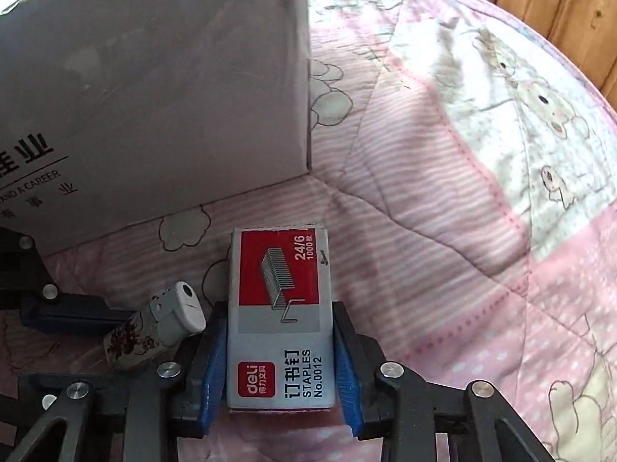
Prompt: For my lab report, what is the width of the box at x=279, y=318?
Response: 3.7 centimeters.

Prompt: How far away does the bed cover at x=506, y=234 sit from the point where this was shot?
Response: 13.1 centimeters.

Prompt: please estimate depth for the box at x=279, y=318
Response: 10.7 centimeters.

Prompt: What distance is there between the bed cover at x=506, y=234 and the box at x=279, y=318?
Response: 12.6 centimeters.

